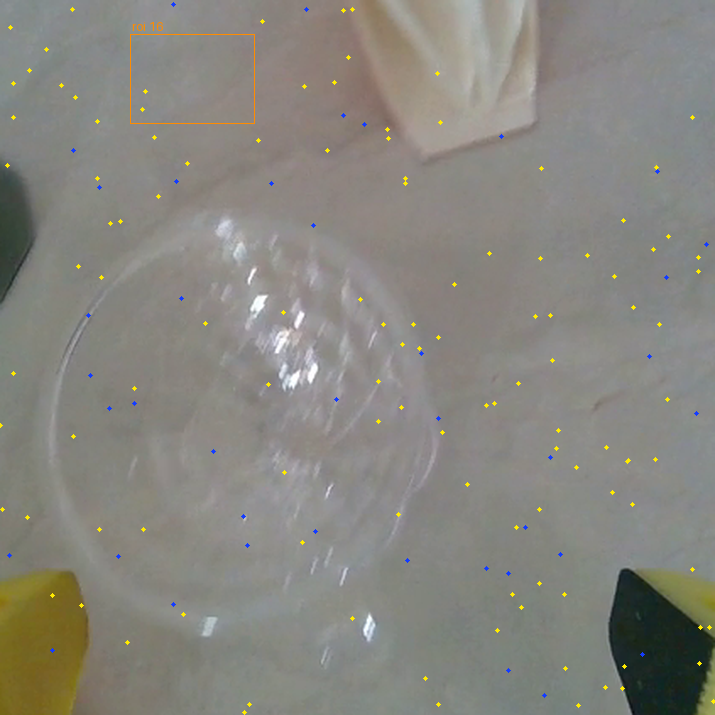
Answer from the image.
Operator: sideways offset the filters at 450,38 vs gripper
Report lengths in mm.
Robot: 36 right
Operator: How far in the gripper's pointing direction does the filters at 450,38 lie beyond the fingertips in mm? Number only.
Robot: 185
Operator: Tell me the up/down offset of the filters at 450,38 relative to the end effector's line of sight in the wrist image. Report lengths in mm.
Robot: 70 up
